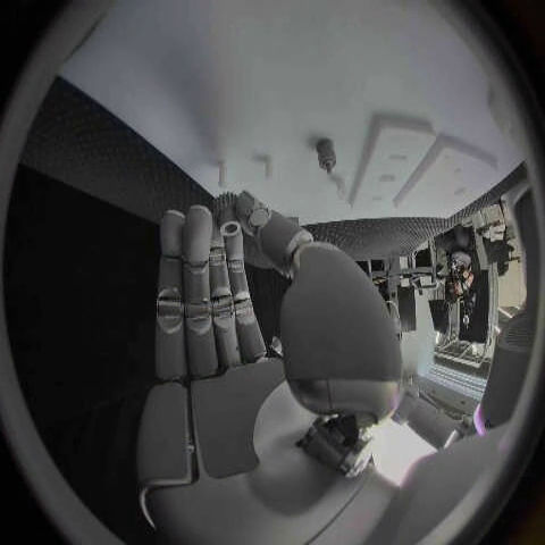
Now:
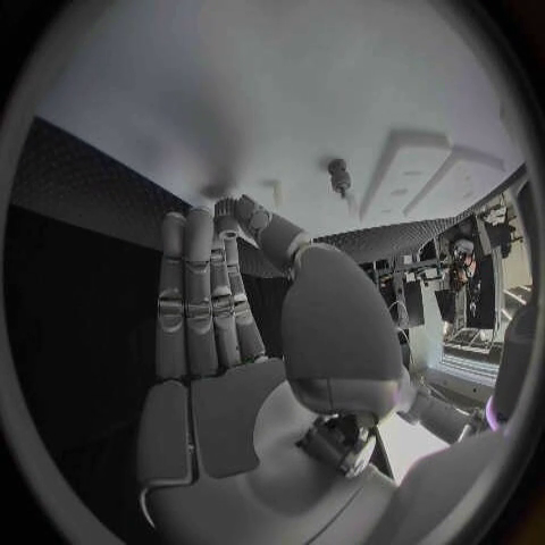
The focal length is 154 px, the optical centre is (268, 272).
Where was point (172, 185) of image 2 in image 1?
[172, 153]
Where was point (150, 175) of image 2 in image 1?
[153, 142]
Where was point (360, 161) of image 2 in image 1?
[346, 143]
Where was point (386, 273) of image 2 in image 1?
[381, 275]
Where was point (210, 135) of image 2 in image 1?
[209, 108]
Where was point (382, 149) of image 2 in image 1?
[366, 131]
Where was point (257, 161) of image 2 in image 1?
[249, 135]
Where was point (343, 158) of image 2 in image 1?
[330, 138]
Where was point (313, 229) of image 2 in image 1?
[306, 216]
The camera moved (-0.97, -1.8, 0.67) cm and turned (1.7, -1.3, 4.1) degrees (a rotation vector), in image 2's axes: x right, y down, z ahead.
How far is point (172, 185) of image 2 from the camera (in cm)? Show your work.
Match in image 1: (172, 153)
Lens distortion: too large to triangulate
Estimated depth ≈ 9.9 cm
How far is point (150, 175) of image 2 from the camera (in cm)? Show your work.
Match in image 1: (153, 142)
Lens distortion: too large to triangulate
Estimated depth ≈ 8.3 cm
